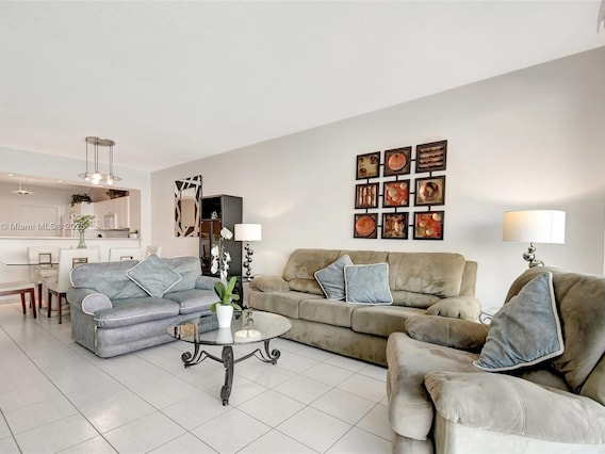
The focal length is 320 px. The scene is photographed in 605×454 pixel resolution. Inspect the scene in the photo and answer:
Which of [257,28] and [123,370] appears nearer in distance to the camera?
[257,28]

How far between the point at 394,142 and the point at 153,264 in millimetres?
3113

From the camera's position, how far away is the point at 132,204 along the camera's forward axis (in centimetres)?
700

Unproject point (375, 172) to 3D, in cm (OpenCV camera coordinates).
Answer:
(85, -64, 375)

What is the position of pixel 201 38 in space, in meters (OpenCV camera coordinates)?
(-0.75, -1.39, 2.31)

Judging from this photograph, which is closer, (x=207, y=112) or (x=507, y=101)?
(x=507, y=101)

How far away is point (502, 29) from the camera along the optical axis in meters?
2.32

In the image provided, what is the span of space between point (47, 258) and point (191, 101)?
394 centimetres

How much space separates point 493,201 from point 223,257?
2602 millimetres

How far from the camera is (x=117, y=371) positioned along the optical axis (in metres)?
2.58

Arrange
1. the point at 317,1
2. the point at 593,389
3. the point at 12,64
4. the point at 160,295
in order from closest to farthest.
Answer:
the point at 593,389, the point at 317,1, the point at 12,64, the point at 160,295

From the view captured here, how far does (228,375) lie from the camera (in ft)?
7.15

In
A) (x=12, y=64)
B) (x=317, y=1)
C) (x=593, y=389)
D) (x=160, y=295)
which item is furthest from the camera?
(x=160, y=295)

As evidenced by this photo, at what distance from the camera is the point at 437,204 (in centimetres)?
334

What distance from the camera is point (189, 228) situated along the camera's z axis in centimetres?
604

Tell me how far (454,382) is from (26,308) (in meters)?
5.81

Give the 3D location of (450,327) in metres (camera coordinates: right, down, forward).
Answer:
(0.95, 0.65, 2.08)

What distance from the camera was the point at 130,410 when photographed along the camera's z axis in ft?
6.58

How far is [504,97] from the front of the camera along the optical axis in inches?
119

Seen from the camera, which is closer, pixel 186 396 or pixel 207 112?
pixel 186 396

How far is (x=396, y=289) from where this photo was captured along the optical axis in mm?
3225

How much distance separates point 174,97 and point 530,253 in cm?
367

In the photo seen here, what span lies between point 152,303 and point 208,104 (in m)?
2.23
